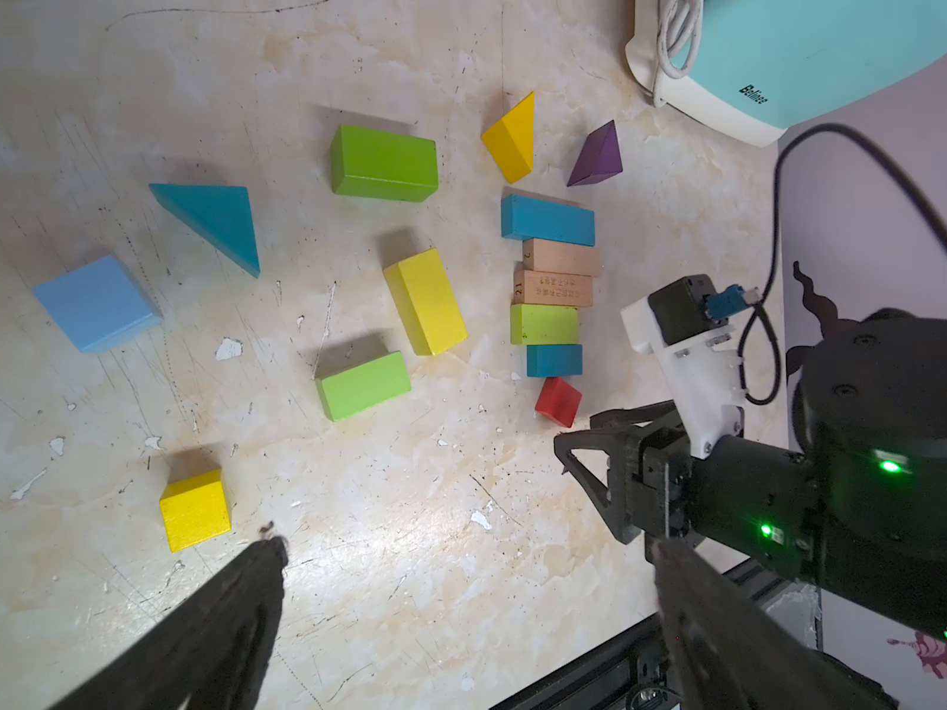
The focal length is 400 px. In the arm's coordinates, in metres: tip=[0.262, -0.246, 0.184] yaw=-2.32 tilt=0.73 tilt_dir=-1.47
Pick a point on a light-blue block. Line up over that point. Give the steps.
Light-blue block: pixel (96, 302)
Spot straight below the gripper: (319, 444)
Gap right in the picture ≈ -0.099 m
Gap up in the picture ≈ 0.071 m
Picture right, in the arm's axes = (cos(yaw), sin(yaw)) = (cos(-2.32), sin(-2.32)) = (-0.681, -0.732)
Picture up, in the arm's axes = (-sin(yaw), cos(yaw)) = (0.732, -0.681)
Move = gap right × picture right + gap up × picture up = -0.099 × (-0.681, -0.732) + 0.071 × (0.732, -0.681) = (0.119, 0.024) m
Target = tip + move = (0.262, -0.246) + (0.119, 0.024) = (0.381, -0.222) m
Length of the move = √(0.119² + 0.024²) = 0.121 m
Already lined up (within 0.02 m)? 0.121 ≥ 0.02, so no
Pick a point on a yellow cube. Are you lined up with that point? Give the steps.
Yellow cube: pixel (195, 506)
Spot straight below the gripper: (319, 444)
Gap right in the picture ≈ -0.062 m
Gap up in the picture ≈ -0.018 m
Picture right, in the arm's axes = (cos(yaw), sin(yaw)) = (cos(-2.32), sin(-2.32)) = (-0.681, -0.732)
Picture up, in the arm's axes = (-sin(yaw), cos(yaw)) = (0.732, -0.681)
Move = gap right × picture right + gap up × picture up = -0.062 × (-0.681, -0.732) + (-0.018) × (0.732, -0.681) = (0.029, 0.058) m
Target = tip + move = (0.262, -0.246) + (0.029, 0.058) = (0.291, -0.188) m
Length of the move = √(0.029² + 0.058²) = 0.065 m
Lined up (within 0.02 m)? 0.065 ≥ 0.02, so no
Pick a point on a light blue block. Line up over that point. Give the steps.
Light blue block: pixel (530, 218)
Spot straight below the gripper: (319, 444)
Gap right in the picture ≈ 0.152 m
Gap up in the picture ≈ 0.151 m
Picture right, in the arm's axes = (cos(yaw), sin(yaw)) = (cos(-2.32), sin(-2.32)) = (-0.681, -0.732)
Picture up, in the arm's axes = (-sin(yaw), cos(yaw)) = (0.732, -0.681)
Move = gap right × picture right + gap up × picture up = 0.152 × (-0.681, -0.732) + 0.151 × (0.732, -0.681) = (0.007, -0.214) m
Target = tip + move = (0.262, -0.246) + (0.007, -0.214) = (0.269, -0.460) m
Length of the move = √(0.007² + (-0.214)²) = 0.214 m
Already lined up (within 0.02 m)? 0.214 ≥ 0.02, so no
